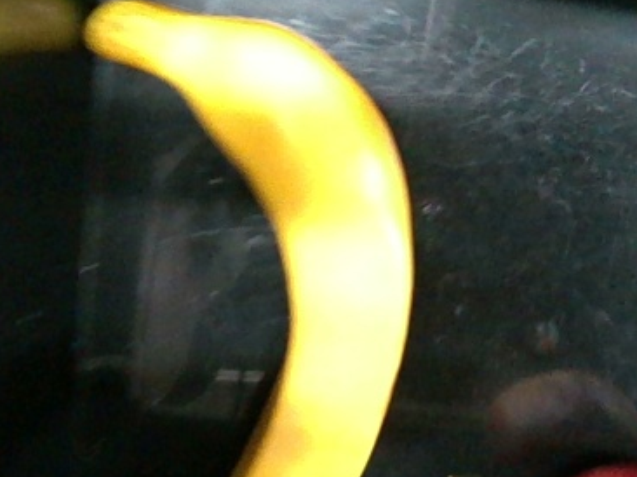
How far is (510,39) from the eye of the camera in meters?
0.194

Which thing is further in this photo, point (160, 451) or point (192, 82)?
point (160, 451)

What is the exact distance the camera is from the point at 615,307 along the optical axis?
22.0 centimetres

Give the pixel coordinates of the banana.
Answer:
(315, 356)

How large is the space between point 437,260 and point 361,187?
0.054m

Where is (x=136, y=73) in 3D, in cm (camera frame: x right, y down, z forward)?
(-5.4, -4.9, 19.7)

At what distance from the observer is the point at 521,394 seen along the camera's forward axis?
0.758ft

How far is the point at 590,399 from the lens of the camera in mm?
231

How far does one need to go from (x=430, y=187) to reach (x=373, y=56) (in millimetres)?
43

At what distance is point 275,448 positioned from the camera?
0.661 feet

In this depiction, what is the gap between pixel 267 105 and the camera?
0.170 metres

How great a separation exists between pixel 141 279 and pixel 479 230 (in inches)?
4.30

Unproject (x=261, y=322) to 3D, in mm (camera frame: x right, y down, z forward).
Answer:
(-19, 28, 223)

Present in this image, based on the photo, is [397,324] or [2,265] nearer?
[2,265]

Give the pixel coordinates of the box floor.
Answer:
(569, 162)

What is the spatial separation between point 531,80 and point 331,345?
0.096 meters

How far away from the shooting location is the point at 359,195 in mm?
174

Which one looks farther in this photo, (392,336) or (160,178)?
(160,178)

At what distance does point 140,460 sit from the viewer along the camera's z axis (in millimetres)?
241
